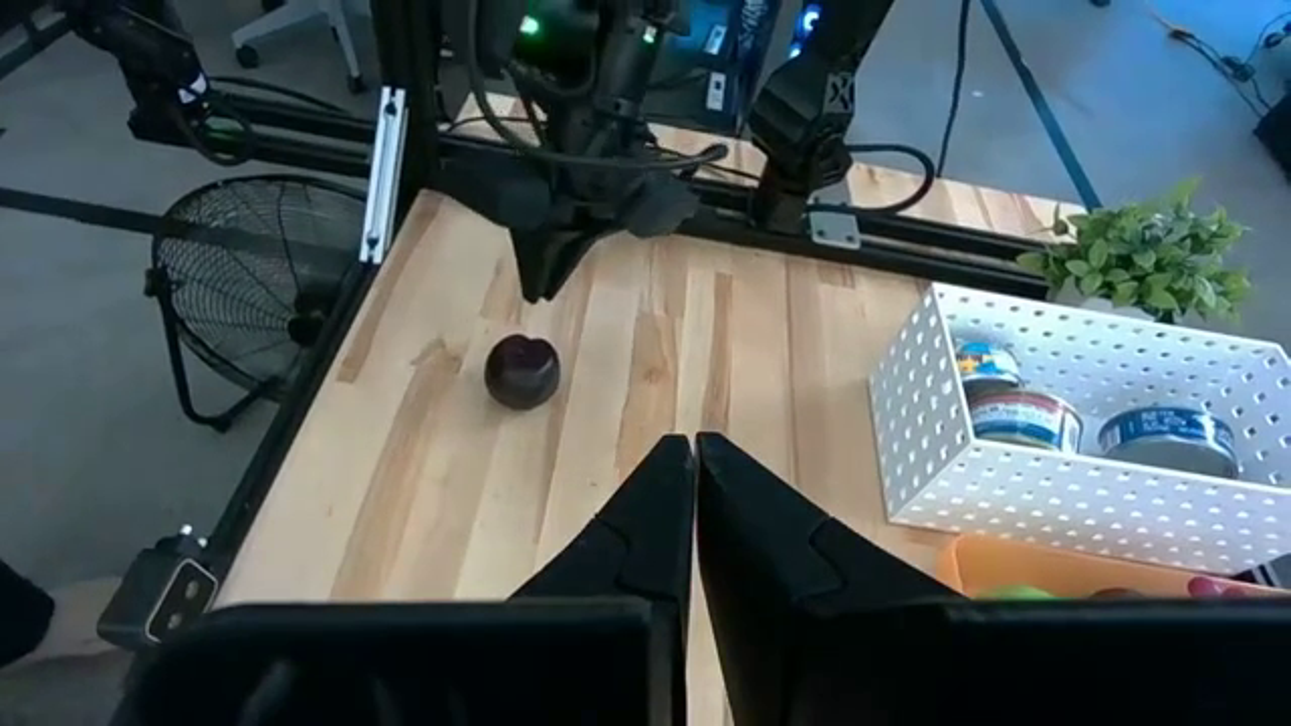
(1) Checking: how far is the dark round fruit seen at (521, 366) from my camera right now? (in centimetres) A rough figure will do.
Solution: approximately 48 centimetres
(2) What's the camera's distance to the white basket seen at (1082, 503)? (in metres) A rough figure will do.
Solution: approximately 0.45 metres
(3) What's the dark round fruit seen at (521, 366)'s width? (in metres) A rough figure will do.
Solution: approximately 0.05 metres
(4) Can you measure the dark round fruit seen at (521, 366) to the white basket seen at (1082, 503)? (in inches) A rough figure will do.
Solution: approximately 16 inches
